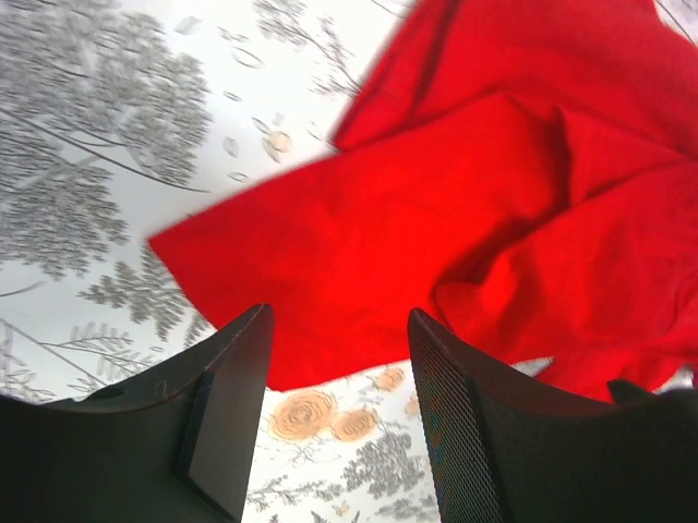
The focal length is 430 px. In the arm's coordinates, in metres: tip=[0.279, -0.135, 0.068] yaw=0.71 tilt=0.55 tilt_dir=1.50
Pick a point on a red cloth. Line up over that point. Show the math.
Red cloth: pixel (507, 193)
Where the gripper would land: (291, 254)
Offset right in the image ≈ 0.113 m
Offset up in the image ≈ 0.016 m
Image right, in the arm's axes = (cos(yaw), sin(yaw)) = (cos(0.71), sin(0.71)) = (0.758, 0.652)
Image up, in the arm's axes = (-sin(yaw), cos(yaw)) = (-0.652, 0.758)
Move = offset right * image right + offset up * image up = 0.113 * (0.758, 0.652) + 0.016 * (-0.652, 0.758) = (0.075, 0.086) m
Target = tip + move = (0.279, -0.135) + (0.075, 0.086) = (0.354, -0.049) m
Length of the move = sqrt(0.075^2 + 0.086^2) = 0.114 m
Lined up before the move (within 0.02 m)? 0.114 >= 0.02, so no
